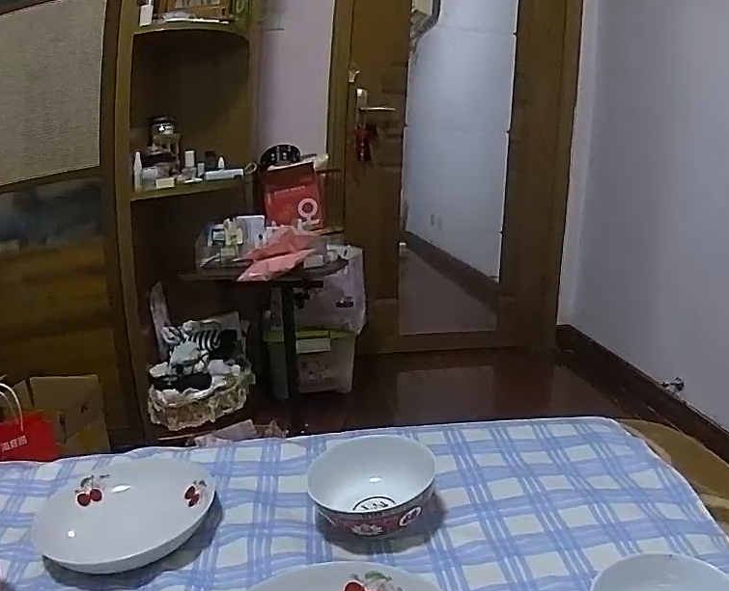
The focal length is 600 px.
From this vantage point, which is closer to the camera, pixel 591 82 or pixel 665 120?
pixel 665 120

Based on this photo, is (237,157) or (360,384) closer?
(237,157)

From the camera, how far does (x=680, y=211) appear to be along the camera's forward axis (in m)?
1.62

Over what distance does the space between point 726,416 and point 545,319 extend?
3.362ft

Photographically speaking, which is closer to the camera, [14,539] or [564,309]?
[14,539]

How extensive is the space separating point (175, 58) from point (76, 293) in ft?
2.32

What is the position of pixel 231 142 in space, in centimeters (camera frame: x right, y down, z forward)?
(-40.3, -46.5, 171.1)

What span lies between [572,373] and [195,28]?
5.786ft

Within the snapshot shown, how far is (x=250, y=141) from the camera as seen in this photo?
5.648 feet

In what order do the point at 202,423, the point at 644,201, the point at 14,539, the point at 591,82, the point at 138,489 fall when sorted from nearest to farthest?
the point at 14,539
the point at 138,489
the point at 202,423
the point at 644,201
the point at 591,82

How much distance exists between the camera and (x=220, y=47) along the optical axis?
162.3 cm

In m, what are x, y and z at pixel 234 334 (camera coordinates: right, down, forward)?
(-0.377, 0.099, 1.699)

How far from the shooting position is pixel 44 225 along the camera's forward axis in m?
1.52

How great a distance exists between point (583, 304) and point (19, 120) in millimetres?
2058

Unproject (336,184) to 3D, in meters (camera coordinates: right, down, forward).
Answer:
(-0.107, -0.397, 2.106)

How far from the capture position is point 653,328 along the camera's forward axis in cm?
176.3

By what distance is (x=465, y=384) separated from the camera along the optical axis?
6.707 feet

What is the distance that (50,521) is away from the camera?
0.50 metres

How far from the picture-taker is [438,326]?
7.802 ft

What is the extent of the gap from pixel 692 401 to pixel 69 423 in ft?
5.56

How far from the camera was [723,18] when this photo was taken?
53.16 inches

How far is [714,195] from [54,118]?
5.834ft

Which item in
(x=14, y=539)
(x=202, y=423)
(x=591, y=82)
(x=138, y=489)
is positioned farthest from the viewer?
(x=591, y=82)
